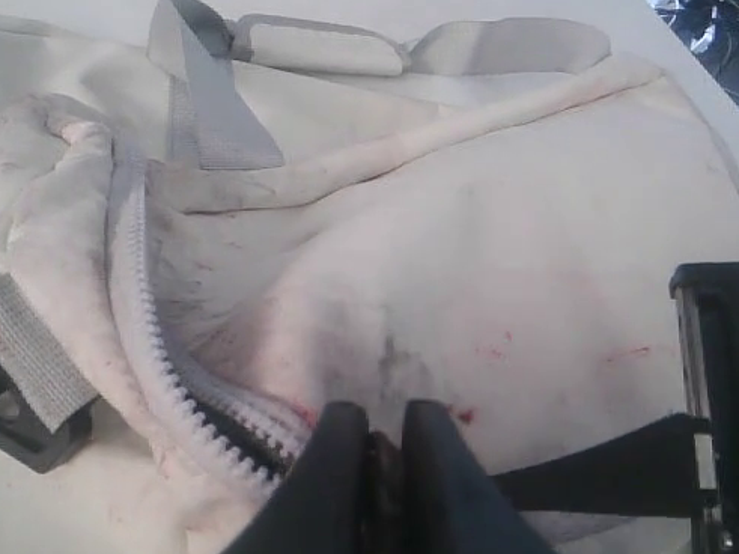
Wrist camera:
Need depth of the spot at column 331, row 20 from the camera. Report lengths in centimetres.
53.3 cm.

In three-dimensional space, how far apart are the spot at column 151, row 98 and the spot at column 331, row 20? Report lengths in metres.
0.179 m.

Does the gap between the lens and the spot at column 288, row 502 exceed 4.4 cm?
Yes.

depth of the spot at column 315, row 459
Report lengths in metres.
0.095 m.

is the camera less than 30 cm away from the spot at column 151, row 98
No.

